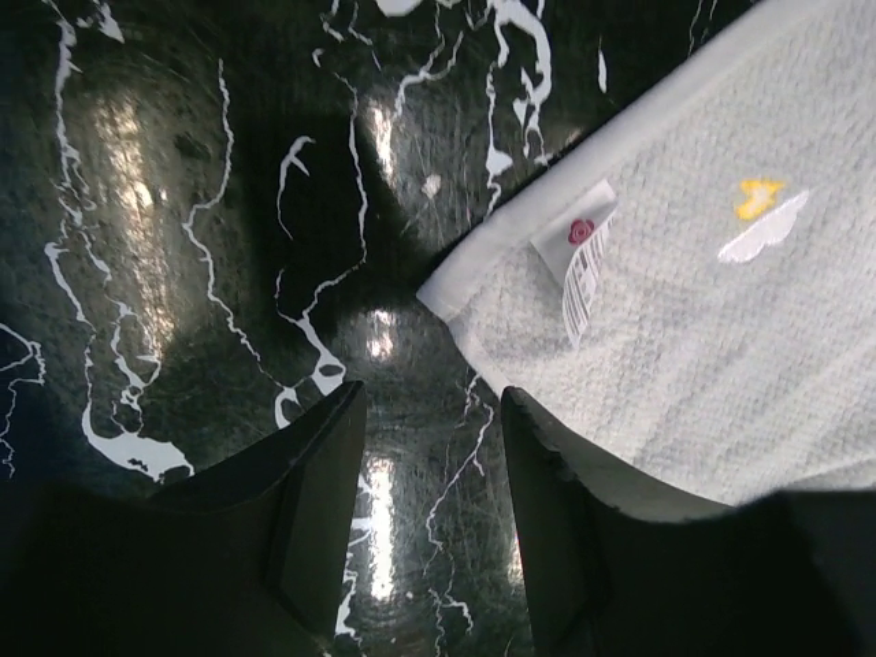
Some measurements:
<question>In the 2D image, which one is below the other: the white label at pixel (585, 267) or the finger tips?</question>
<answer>The finger tips.</answer>
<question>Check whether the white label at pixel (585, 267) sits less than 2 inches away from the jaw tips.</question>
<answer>No.</answer>
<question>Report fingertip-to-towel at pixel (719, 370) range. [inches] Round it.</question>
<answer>6</answer>
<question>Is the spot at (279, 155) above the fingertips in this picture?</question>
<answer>Yes.</answer>
